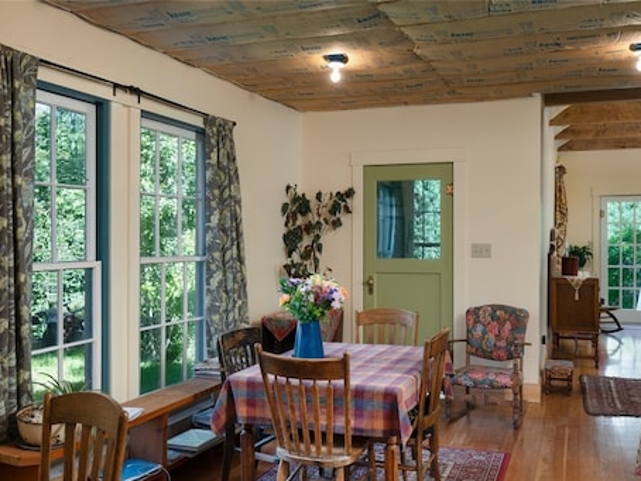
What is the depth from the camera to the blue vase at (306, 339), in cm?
335.5
